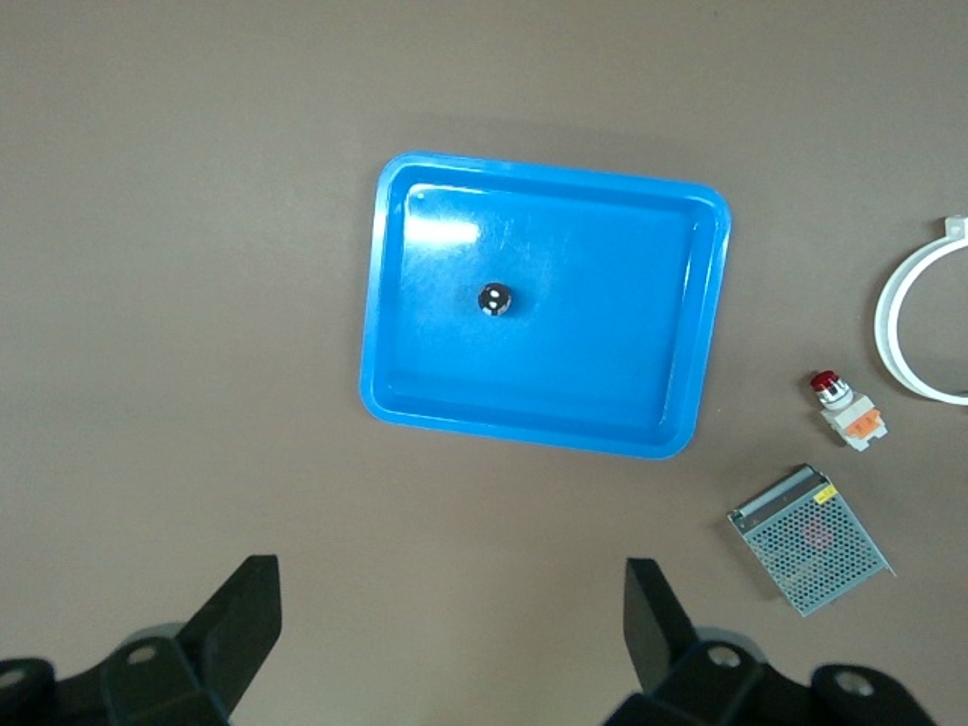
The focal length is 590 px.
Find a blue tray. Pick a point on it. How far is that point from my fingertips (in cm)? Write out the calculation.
Where the fingertips would meet: pixel (452, 591), depth: about 16.4 cm
Blue tray: pixel (610, 260), depth: about 57.8 cm
Forward = object depth - fingertip depth = 57.8 - 16.4 = 41.4 cm
Right of the fingertips: about 13.0 cm
Down from the fingertips: about -16.9 cm
Distance = sqrt(forward^2 + right^2 + down^2) = sqrt(41.4^2 + 13.0^2 + (-16.9)^2) = 46.6 cm
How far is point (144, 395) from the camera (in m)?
0.63
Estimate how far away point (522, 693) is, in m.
0.66
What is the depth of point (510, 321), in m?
0.59
